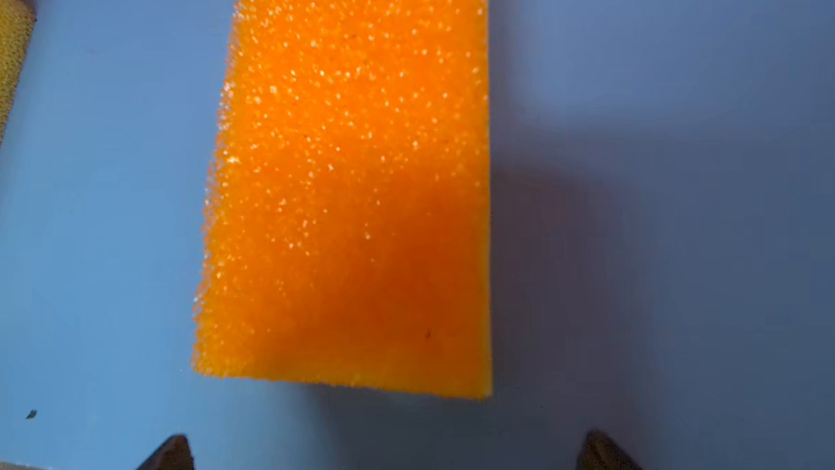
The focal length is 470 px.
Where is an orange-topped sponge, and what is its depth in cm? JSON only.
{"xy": [342, 292], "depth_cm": 10.7}
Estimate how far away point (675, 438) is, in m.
0.100
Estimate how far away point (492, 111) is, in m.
0.128
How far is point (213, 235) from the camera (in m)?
0.120
